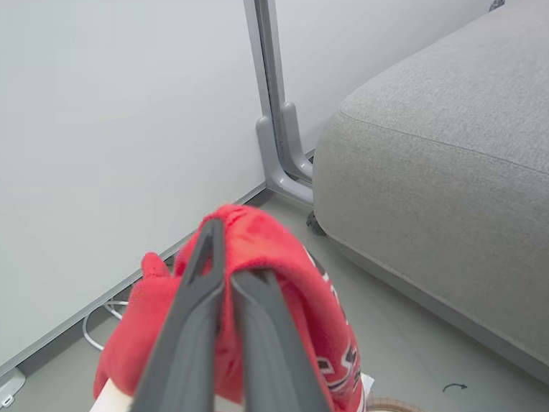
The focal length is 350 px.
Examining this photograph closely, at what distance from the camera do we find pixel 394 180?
471 millimetres

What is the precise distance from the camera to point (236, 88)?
2.294 feet

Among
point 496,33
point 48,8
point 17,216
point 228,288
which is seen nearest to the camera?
point 228,288

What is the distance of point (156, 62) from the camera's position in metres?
0.56

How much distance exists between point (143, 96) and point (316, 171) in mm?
317

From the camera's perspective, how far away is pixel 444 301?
1.661ft

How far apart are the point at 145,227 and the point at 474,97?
0.57 metres

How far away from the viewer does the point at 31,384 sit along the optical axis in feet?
2.00

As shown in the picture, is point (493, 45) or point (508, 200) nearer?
point (508, 200)

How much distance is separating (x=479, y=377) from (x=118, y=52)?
28.68 inches

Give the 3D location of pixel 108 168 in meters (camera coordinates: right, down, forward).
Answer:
(-0.282, -0.064, 0.573)

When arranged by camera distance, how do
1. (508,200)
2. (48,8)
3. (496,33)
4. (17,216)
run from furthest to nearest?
1. (496,33)
2. (17,216)
3. (48,8)
4. (508,200)

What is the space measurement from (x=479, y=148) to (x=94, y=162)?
539mm

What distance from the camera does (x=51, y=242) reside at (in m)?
0.55

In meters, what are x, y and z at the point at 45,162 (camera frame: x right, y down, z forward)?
(-0.346, -0.067, 0.496)

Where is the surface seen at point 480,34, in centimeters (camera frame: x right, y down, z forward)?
(33.5, -28.0, 59.7)

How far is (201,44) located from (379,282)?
1.801 feet

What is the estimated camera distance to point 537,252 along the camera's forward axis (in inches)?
14.68

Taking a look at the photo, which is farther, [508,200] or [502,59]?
[502,59]

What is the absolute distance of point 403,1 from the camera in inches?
38.25

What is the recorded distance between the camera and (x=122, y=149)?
0.58 meters

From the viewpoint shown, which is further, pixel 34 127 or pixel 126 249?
pixel 126 249

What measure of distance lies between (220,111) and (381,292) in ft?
1.52
